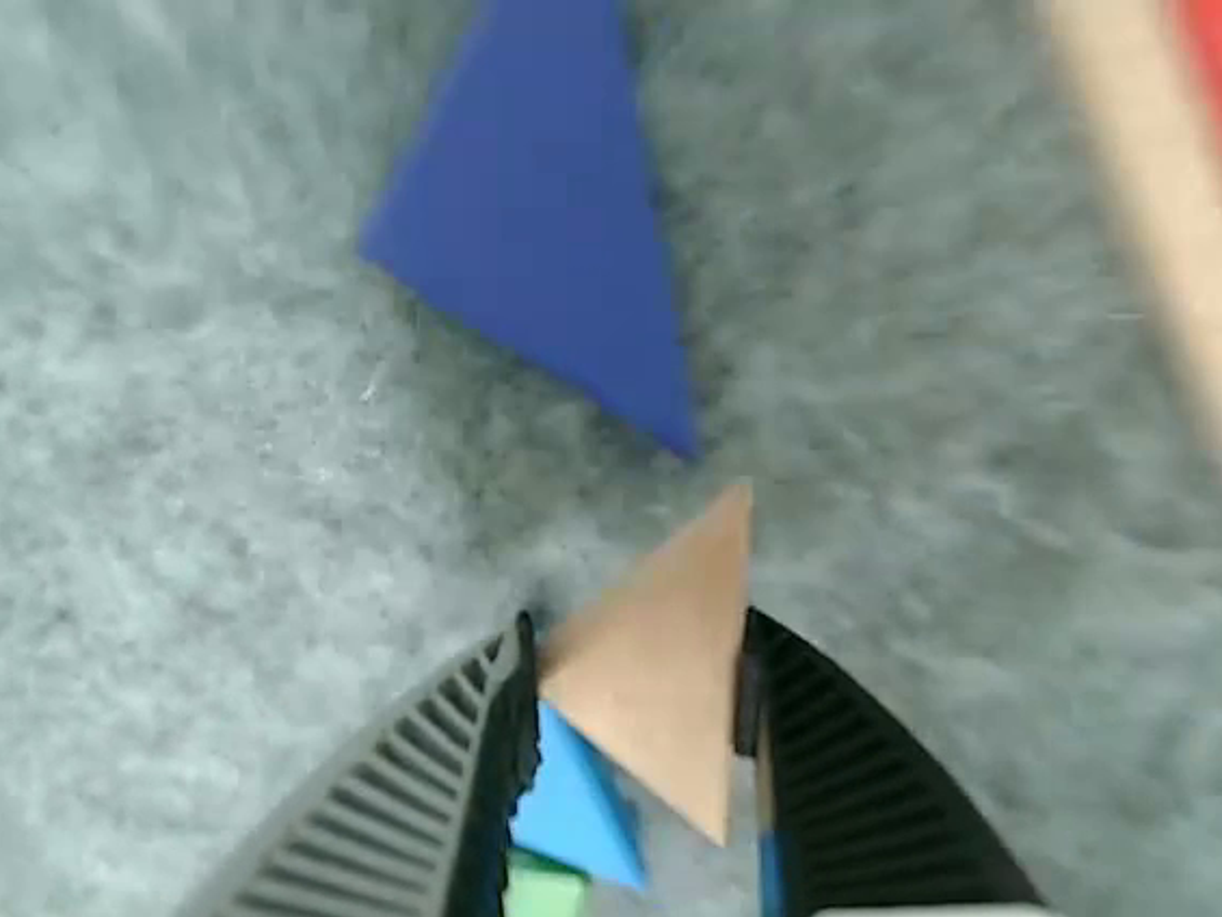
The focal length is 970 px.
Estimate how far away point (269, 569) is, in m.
0.144
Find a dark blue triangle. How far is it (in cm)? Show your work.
Pixel: (552, 219)
Edges: (377, 263), (656, 216)
Size in the image = √((656 − 377)² + (263 − 216)²) = 283 px
Physical size ≈ 3.3 cm
Distance = focal length × physical size / size in the image = 970 × 3.3 / 283 = 11.3 cm
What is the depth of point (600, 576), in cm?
14.4
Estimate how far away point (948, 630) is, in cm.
14.6
